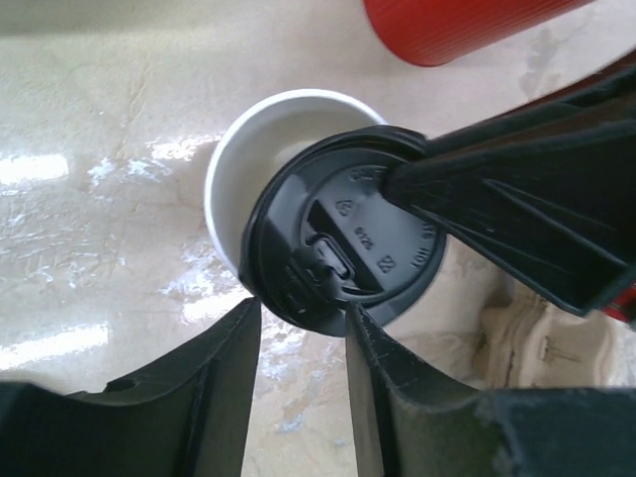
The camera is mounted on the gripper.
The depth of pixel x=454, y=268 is 0.34 m.
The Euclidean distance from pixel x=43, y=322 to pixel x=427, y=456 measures 0.26 m.
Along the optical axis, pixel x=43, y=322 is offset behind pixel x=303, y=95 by 0.08 m.
